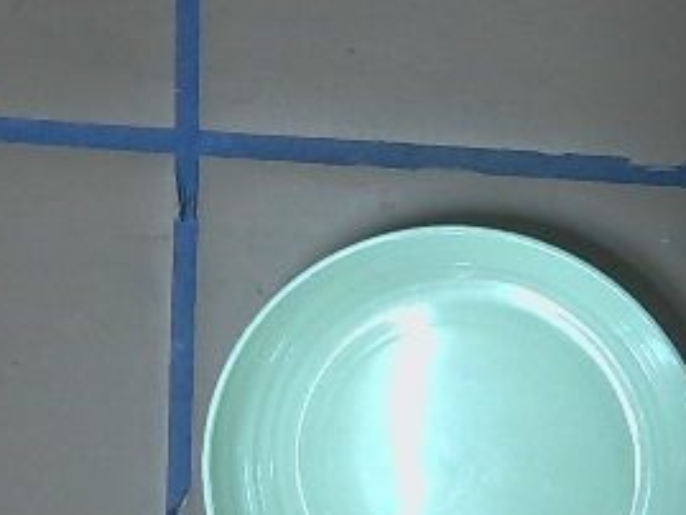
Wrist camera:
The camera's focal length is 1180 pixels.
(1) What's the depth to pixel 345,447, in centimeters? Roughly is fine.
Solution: Around 49 centimeters.
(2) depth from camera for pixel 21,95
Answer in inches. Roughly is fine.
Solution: Around 20 inches.
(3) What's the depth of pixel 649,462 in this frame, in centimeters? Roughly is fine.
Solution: Around 45 centimeters.
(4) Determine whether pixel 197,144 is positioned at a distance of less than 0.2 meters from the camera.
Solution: Nope.
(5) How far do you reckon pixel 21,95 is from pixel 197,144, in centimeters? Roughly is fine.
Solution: Around 8 centimeters.
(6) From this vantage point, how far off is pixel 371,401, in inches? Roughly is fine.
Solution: Around 19 inches.
